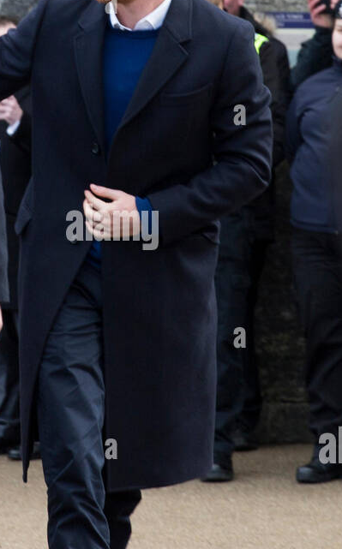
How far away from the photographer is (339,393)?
1603 centimetres

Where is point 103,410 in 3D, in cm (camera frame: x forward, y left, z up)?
(938, 17, -35)

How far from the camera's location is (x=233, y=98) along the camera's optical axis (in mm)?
9550

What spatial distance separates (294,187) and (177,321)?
22.5 feet

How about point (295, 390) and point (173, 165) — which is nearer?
point (173, 165)

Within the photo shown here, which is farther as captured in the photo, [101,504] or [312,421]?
[312,421]

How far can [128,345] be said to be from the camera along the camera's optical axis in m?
9.34

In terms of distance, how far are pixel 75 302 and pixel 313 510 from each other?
214 inches

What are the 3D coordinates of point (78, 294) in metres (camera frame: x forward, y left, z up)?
(9.40, 0.24, -0.05)

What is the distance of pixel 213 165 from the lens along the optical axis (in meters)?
9.60

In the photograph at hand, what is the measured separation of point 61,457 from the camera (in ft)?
29.9

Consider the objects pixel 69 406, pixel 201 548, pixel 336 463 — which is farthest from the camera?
pixel 336 463

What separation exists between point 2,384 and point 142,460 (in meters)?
8.03

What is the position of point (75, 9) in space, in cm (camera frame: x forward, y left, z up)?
(965, 25, 70)

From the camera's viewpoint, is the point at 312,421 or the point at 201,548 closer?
the point at 201,548

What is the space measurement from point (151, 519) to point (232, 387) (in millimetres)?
1821

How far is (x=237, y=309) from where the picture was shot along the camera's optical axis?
16.4 meters

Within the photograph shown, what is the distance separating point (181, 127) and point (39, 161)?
424 millimetres

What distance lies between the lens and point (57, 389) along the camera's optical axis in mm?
9208

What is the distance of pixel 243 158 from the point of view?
9.55 m

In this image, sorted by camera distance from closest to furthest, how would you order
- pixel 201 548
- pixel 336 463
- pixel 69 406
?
1. pixel 69 406
2. pixel 201 548
3. pixel 336 463

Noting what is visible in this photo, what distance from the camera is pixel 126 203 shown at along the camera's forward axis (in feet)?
30.1

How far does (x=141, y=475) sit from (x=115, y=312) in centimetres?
43
